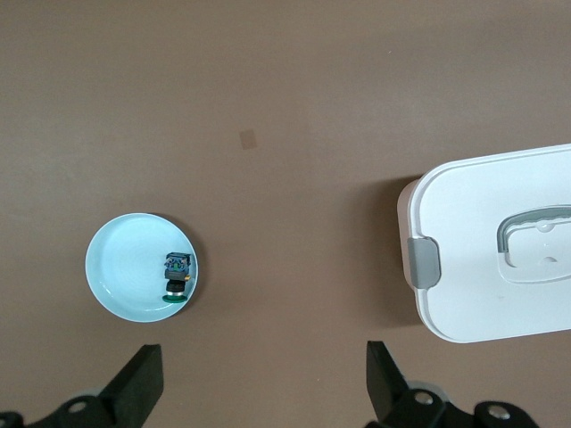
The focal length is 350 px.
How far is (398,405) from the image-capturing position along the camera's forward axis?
0.103 m

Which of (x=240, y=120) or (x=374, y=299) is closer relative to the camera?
(x=240, y=120)

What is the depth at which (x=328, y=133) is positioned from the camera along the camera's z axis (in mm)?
560

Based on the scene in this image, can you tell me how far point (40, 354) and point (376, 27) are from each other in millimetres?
787

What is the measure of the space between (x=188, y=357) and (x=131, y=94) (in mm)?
450

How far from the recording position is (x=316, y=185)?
57.0 centimetres

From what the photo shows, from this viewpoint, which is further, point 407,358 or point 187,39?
point 407,358

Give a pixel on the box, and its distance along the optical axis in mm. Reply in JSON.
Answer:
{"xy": [482, 302], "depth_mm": 437}

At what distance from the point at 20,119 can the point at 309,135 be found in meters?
0.466

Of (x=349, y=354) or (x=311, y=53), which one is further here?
(x=349, y=354)

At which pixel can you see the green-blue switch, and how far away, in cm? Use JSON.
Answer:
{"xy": [177, 277], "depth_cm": 55.3}

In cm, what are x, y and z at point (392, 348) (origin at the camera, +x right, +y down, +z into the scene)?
(18.2, 22.9, 60.4)

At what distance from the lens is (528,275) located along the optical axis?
436 mm

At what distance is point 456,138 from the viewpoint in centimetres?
56.3

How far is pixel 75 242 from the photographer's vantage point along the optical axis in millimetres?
576

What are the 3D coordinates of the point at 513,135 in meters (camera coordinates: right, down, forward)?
(0.370, -0.136, 0.563)

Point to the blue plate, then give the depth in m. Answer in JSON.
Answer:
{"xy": [116, 277], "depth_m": 0.580}

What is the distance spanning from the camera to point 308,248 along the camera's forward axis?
1.909 feet

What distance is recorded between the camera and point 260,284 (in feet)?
1.930

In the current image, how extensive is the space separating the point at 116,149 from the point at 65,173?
9.4 cm
